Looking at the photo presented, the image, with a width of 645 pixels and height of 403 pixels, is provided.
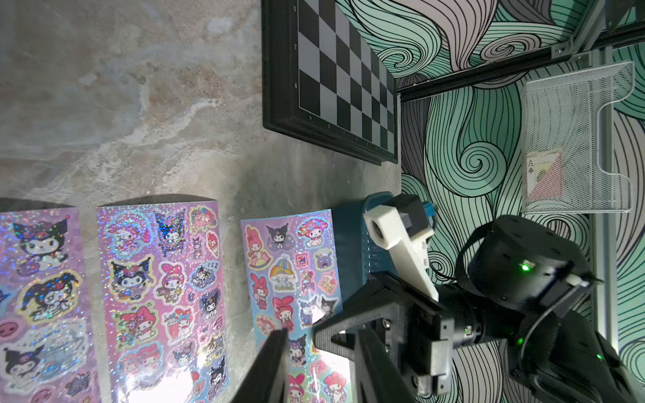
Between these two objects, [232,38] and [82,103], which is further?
[232,38]

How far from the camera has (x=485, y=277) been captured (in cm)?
22.3

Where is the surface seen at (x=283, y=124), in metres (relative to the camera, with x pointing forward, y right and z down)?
(0.277, -0.046, -0.083)

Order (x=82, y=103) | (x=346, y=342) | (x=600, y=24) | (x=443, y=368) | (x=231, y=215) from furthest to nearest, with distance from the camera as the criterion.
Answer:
(x=600, y=24) → (x=231, y=215) → (x=346, y=342) → (x=443, y=368) → (x=82, y=103)

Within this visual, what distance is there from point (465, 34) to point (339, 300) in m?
0.60

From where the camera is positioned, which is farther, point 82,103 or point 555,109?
point 555,109

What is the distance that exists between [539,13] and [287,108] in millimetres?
561

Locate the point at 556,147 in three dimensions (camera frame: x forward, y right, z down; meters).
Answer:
(0.514, 0.502, -0.108)

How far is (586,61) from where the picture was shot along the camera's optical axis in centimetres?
52.8

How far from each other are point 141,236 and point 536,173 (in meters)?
0.70

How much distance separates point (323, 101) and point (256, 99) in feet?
0.28

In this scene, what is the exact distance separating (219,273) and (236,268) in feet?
0.06

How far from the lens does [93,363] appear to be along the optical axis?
0.16 meters

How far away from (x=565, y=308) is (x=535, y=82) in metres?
0.52

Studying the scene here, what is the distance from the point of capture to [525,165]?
0.53 metres

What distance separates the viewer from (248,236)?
21.9cm

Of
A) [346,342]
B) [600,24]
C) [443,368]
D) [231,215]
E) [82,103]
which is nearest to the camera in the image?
[82,103]

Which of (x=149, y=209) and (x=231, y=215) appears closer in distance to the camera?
(x=149, y=209)

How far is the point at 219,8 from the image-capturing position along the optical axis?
0.24 m

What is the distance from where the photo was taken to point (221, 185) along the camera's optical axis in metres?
0.24

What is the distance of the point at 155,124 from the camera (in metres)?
0.19

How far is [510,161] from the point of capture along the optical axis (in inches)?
24.18

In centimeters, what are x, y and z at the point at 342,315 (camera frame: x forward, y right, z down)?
(22.1, 1.8, 9.9)
